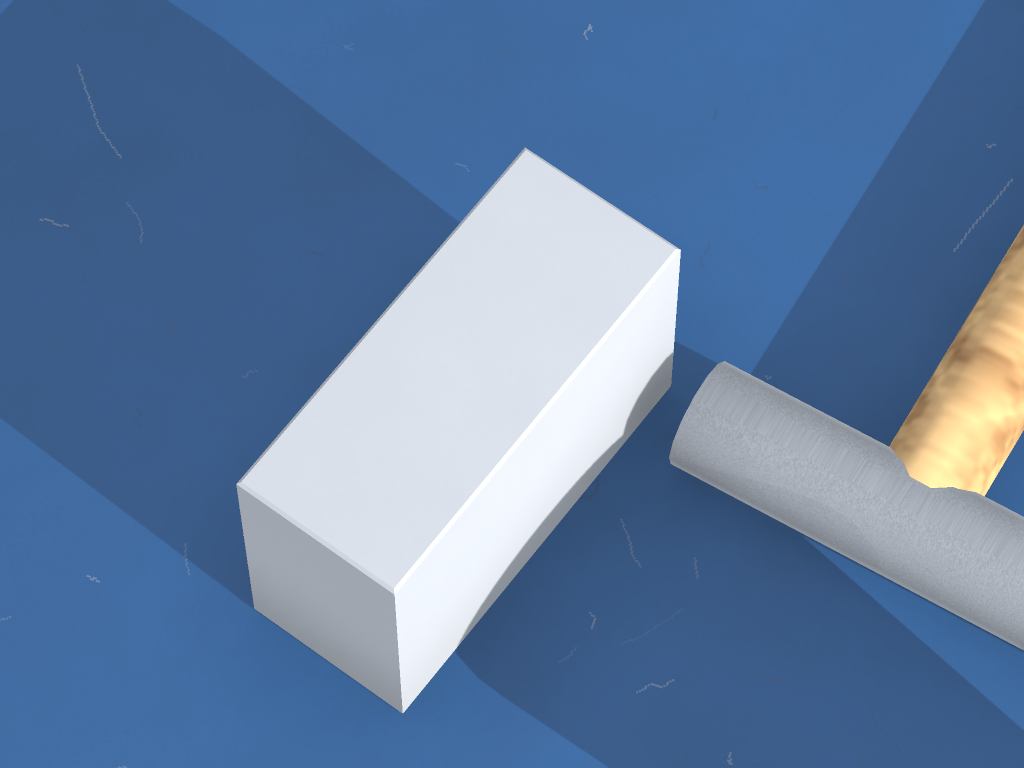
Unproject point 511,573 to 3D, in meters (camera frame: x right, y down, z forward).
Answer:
(0.000, 0.044, 0.985)

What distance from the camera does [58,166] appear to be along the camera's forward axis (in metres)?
1.038

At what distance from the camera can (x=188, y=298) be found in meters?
1.022

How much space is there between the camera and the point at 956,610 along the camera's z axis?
0.973 metres

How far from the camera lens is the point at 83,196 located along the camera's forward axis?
40.70 inches

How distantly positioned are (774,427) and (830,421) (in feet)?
0.046

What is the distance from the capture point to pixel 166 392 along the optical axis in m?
1.011

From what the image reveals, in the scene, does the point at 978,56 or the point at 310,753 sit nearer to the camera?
the point at 310,753

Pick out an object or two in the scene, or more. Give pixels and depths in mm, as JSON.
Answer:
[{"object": "box", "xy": [461, 429], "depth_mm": 928}]

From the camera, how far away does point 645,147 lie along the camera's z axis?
1.039m

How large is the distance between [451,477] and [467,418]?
0.015 metres

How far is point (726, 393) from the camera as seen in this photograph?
981 mm

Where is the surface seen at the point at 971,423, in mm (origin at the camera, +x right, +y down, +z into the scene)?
(105, 9, 979)

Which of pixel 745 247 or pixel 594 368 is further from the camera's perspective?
pixel 745 247

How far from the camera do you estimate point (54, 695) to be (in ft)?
3.207

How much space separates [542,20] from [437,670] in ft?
0.574

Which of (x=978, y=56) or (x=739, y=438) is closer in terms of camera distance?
(x=739, y=438)

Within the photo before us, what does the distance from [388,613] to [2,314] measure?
150mm
